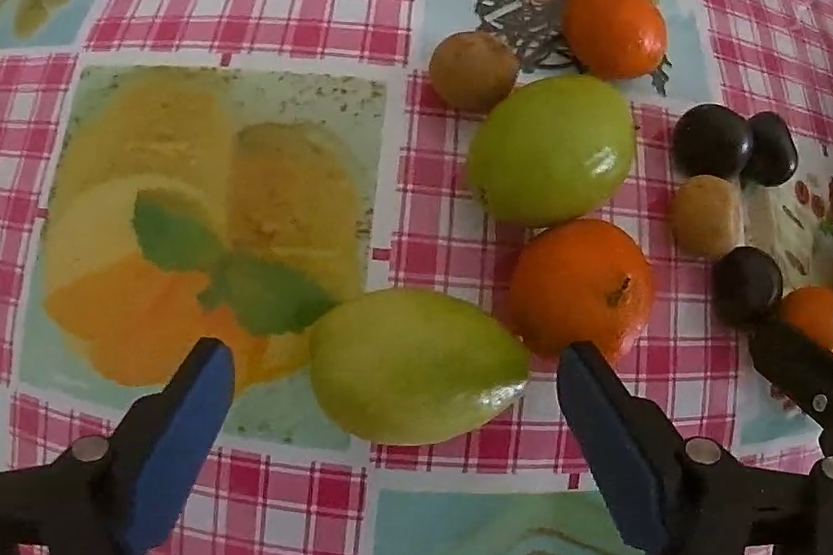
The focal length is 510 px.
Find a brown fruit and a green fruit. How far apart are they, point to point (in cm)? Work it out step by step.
Brown fruit: pixel (472, 69), depth ≈ 14.3 cm
Green fruit: pixel (407, 367), depth ≈ 10.8 cm
Gap across the image ≈ 7.7 cm
Depth gap = 14.3 - 10.8 = 3.5 cm
Distance = sqrt(gap across the image^2 + depth gap^2) = sqrt(7.7^2 + 3.5^2) = 8.5 cm
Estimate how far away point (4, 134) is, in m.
0.15
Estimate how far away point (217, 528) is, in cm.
12.2
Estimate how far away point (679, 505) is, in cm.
6.0
